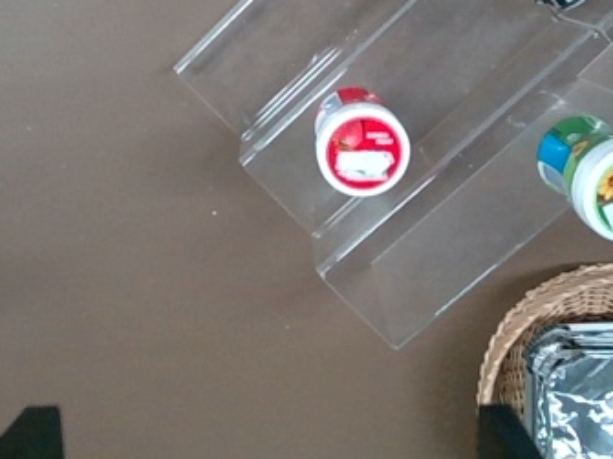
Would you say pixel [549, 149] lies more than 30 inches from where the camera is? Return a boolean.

False

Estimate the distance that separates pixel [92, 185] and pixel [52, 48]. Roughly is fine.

4 inches.

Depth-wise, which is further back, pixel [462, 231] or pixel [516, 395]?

Pixel [516, 395].

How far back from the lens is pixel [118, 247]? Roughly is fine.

24 inches.

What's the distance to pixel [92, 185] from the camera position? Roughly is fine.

23 inches.

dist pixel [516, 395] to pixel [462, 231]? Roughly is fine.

8 inches.

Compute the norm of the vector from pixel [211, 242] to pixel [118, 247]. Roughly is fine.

3 inches.

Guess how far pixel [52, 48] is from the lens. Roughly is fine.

21 inches.

